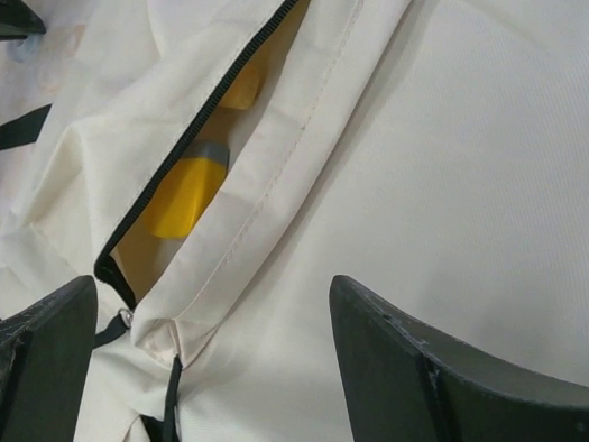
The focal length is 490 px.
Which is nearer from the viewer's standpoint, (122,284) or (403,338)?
(403,338)

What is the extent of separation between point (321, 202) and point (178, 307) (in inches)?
3.28

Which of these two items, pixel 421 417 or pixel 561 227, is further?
pixel 561 227

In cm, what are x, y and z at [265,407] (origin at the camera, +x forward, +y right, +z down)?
(21.3, -1.3, 8.2)

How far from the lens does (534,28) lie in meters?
0.212

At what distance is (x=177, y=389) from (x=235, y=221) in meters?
0.087

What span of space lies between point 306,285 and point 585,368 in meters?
0.109

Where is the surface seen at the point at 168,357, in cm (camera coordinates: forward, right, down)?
(24.5, -6.5, 7.1)

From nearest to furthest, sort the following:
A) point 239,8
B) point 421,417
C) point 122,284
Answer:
point 421,417, point 239,8, point 122,284

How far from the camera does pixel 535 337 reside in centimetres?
19.4

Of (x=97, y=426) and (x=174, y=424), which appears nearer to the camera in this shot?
(x=174, y=424)

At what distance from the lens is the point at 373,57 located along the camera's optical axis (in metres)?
0.219

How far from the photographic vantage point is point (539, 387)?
0.244ft

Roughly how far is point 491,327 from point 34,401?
6.63 inches

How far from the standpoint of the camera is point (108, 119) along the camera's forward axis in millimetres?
221

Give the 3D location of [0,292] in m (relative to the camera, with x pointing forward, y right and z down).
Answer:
(0.322, -0.211, 0.051)

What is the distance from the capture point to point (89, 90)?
30.1cm

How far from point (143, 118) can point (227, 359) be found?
124mm

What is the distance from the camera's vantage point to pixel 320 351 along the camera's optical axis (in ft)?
0.724

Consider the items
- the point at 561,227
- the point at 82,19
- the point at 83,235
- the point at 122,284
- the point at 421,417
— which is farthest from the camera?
the point at 82,19

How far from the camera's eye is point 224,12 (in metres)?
0.219

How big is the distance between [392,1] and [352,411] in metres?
0.171

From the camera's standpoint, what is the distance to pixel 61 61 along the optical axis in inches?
15.39
